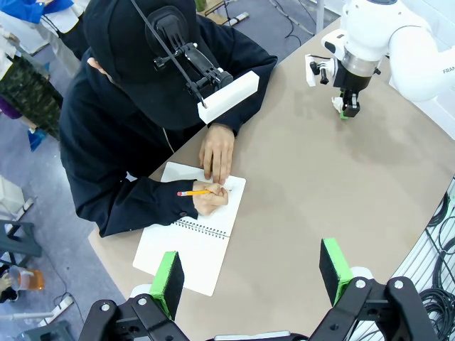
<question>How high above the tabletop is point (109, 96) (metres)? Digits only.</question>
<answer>0.210</answer>
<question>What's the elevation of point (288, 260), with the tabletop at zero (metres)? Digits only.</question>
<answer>0.000</answer>
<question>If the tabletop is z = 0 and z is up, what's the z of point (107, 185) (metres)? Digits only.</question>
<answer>0.087</answer>
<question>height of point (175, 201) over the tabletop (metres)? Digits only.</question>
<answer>0.059</answer>
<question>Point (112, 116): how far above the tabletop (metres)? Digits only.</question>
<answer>0.162</answer>
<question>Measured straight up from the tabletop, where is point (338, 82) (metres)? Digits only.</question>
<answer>0.145</answer>
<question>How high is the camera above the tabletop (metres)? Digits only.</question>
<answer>0.579</answer>
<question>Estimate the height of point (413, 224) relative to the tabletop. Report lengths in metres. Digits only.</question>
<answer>0.000</answer>
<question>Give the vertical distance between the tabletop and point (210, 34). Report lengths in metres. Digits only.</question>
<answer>0.161</answer>
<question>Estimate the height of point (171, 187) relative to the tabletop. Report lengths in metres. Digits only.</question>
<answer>0.057</answer>
